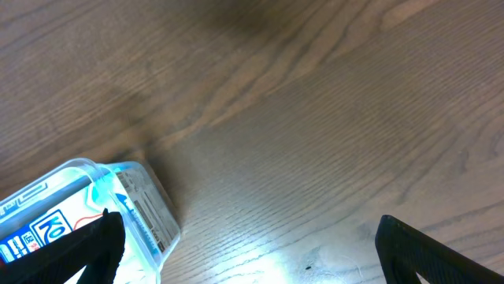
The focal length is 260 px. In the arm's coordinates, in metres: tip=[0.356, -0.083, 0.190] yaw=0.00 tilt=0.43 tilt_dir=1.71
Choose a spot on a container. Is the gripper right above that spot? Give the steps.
Container: at (64, 200)
Going straight down, the gripper lands at: (261, 171)
Gap right in the image ≈ -0.218 m
Gap up in the image ≈ -0.032 m
Image right, in the arm's axes = (cos(yaw), sin(yaw)) = (cos(0.00), sin(0.00)) = (1.000, 0.000)
Image up, in the arm's axes = (-sin(yaw), cos(yaw)) = (0.000, 1.000)
Move = gap right · image right + gap up · image up = -0.218 · (1.000, 0.000) + (-0.032) · (0.000, 1.000) = (-0.218, -0.032) m
New position = tip + move = (0.356, -0.083) + (-0.218, -0.032) = (0.138, -0.115) m
Distance to move = √((-0.218)² + (-0.032)²) = 0.220 m
Lined up (within 0.02 m)? 0.220 ≥ 0.02, so no
